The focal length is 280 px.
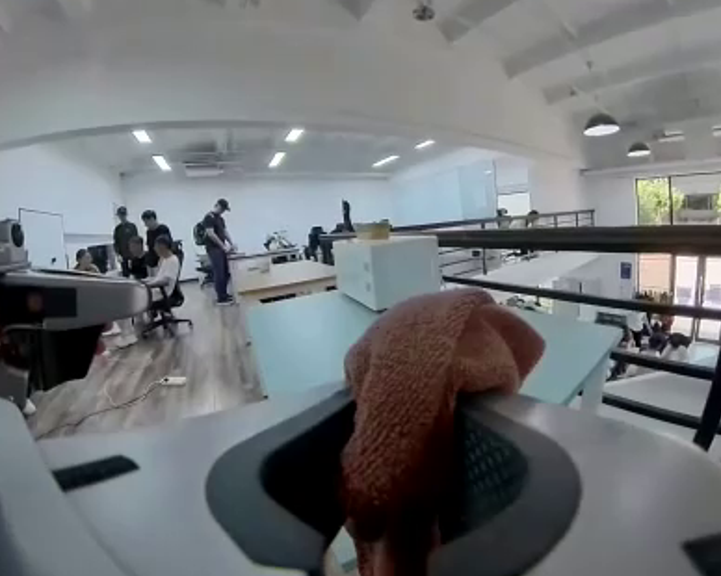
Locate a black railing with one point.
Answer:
(692, 246)

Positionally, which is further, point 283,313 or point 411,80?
point 411,80

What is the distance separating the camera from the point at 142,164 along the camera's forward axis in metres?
5.086

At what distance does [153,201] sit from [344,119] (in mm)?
5236

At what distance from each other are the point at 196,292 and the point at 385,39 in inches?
237.77

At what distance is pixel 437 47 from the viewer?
10.226 feet

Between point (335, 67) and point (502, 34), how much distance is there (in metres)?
2.646

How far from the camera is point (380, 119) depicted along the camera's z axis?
3.064 metres

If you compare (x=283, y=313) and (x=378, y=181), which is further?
(x=378, y=181)

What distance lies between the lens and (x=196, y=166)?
557.2cm

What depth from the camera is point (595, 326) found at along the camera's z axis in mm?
647

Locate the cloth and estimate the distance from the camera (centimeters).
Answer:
(422, 394), 8.0 centimeters

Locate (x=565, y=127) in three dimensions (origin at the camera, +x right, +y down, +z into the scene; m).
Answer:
(4.473, -3.452, 4.542)

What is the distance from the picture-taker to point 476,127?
374.1 centimetres

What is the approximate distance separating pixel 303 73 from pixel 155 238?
2.956 meters

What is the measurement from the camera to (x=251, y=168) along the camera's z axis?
5874 millimetres

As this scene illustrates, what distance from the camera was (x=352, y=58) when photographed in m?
2.727

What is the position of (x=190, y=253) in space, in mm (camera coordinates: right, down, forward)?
(-3909, -690, 6043)

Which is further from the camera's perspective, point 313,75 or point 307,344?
point 313,75
